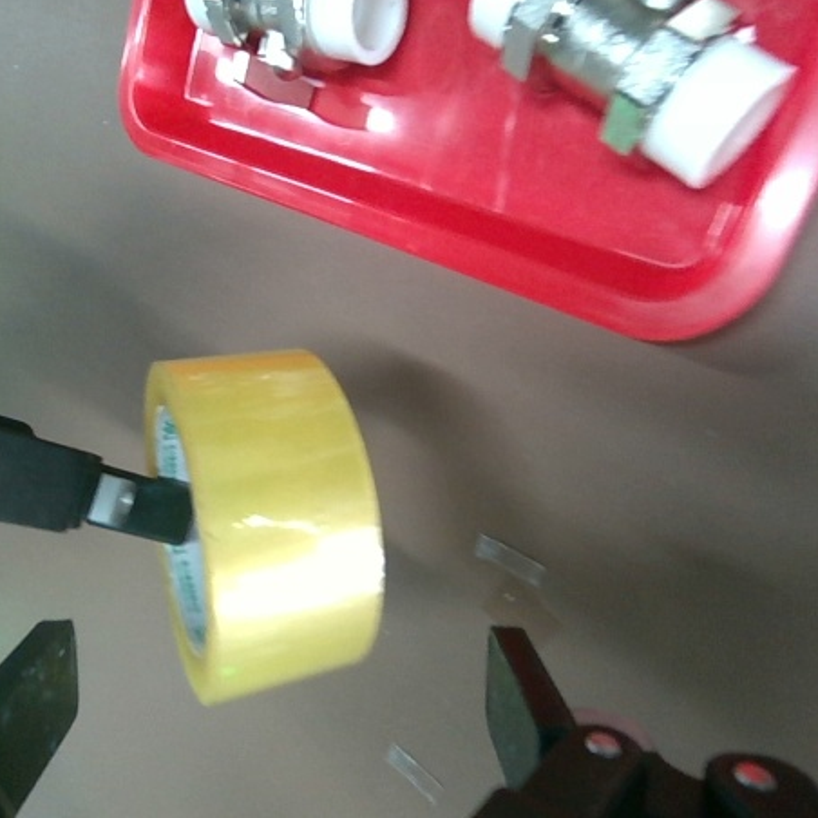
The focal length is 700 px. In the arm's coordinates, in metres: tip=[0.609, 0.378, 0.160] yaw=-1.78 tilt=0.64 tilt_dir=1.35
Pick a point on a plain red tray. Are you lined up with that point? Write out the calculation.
Plain red tray: pixel (482, 174)
Going straight down, the gripper lands at: (537, 490)
Gap right in the image ≈ -0.025 m
Gap up in the image ≈ 0.132 m
Image right, in the arm's axes = (cos(yaw), sin(yaw)) = (cos(-1.78), sin(-1.78)) = (-0.208, -0.978)
Image up, in the arm's axes = (-sin(yaw), cos(yaw)) = (0.978, -0.208)
Move = gap right × image right + gap up × image up = -0.025 × (-0.208, -0.978) + 0.132 × (0.978, -0.208) = (0.134, -0.003) m
Target = tip + move = (0.609, 0.378) + (0.134, -0.003) = (0.743, 0.375) m
Length of the move = √(0.134² + (-0.003)²) = 0.134 m
Lined up (within 0.02 m)? 0.134 ≥ 0.02, so no
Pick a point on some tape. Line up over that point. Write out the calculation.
Tape: pixel (277, 574)
Going straight down, the gripper lands at: (537, 490)
Gap right in the image ≈ -0.027 m
Gap up in the image ≈ 0.001 m
Image right, in the arm's axes = (cos(yaw), sin(yaw)) = (cos(-1.78), sin(-1.78)) = (-0.208, -0.978)
Image up, in the arm's axes = (-sin(yaw), cos(yaw)) = (0.978, -0.208)
Move = gap right × image right + gap up × image up = -0.027 × (-0.208, -0.978) + 0.001 × (0.978, -0.208) = (0.007, 0.026) m
Target = tip + move = (0.609, 0.378) + (0.007, 0.026) = (0.616, 0.404) m
Length of the move = √(0.007² + 0.026²) = 0.027 m
Already lined up (within 0.02 m)? 0.027 ≥ 0.02, so no
